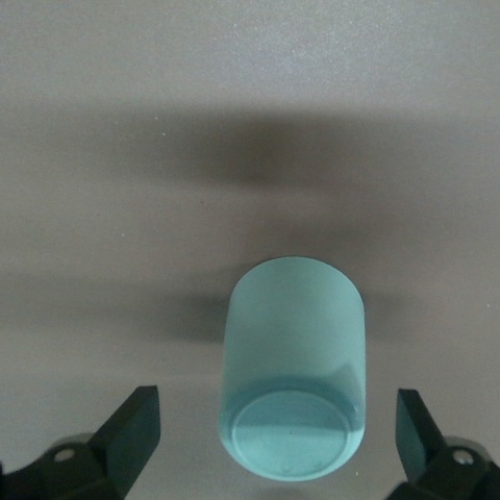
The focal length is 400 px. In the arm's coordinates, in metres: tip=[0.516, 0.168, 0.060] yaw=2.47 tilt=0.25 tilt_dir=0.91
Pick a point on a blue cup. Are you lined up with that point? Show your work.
Blue cup: at (293, 398)
Going straight down, the gripper lands at: (282, 398)
Gap right in the picture ~ 0.006 m
Gap up in the picture ~ 0.015 m
Picture right, in the arm's axes = (cos(yaw), sin(yaw)) = (cos(2.47), sin(2.47)) = (-0.783, 0.622)
Picture up, in the arm's axes = (-sin(yaw), cos(yaw)) = (-0.622, -0.783)
Move = gap right * picture right + gap up * picture up = 0.006 * (-0.783, 0.622) + 0.015 * (-0.622, -0.783) = (-0.014, -0.008) m
New position = tip + move = (0.516, 0.168) + (-0.014, -0.008) = (0.502, 0.160) m
Length of the move = sqrt((-0.014)**2 + (-0.008)**2) = 0.016 m
Lined up (within 0.02 m)? 0.016 < 0.02, so yes
